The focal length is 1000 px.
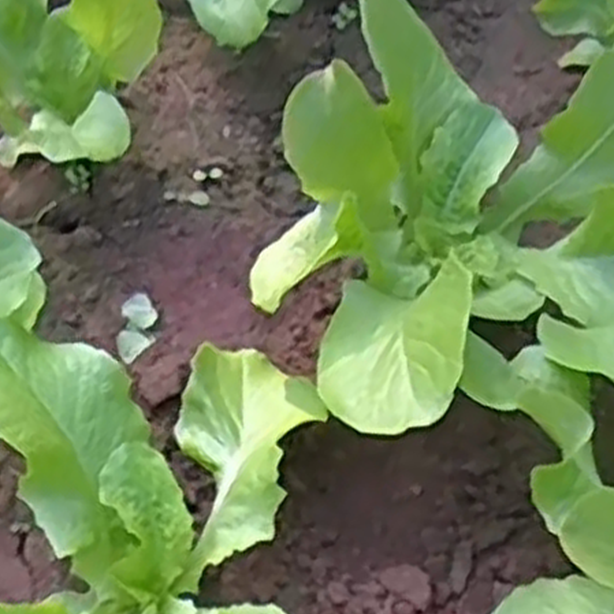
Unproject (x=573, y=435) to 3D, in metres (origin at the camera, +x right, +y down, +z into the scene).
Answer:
(0.147, 0.071, 0.554)

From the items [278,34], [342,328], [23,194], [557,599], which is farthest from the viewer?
[278,34]

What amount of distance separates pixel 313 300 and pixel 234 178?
0.129m

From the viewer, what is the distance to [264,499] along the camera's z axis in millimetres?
570

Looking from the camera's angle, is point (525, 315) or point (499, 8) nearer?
point (525, 315)

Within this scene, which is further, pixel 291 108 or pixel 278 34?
pixel 278 34

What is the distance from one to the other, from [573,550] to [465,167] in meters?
0.303

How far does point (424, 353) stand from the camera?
21.91 inches

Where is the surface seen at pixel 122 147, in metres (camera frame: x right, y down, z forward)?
(-0.135, -0.117, 0.730)

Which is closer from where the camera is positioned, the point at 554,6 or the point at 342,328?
the point at 342,328

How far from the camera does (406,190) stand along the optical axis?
71.3 centimetres

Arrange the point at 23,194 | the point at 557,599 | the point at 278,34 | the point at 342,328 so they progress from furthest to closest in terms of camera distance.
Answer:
the point at 278,34, the point at 23,194, the point at 342,328, the point at 557,599

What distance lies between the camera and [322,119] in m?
0.652

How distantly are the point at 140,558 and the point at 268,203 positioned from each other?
0.325m

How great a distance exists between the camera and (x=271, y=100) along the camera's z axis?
2.780 feet

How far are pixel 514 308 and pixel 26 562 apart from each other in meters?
0.350

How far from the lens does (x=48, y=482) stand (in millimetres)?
537

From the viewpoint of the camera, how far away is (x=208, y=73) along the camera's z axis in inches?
34.48

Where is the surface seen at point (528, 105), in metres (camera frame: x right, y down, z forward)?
(0.191, -0.173, 0.871)

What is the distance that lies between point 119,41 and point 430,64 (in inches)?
9.44

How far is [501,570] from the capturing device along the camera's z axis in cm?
62.5

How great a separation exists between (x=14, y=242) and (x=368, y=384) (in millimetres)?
225

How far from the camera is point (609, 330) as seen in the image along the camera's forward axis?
63.6 centimetres
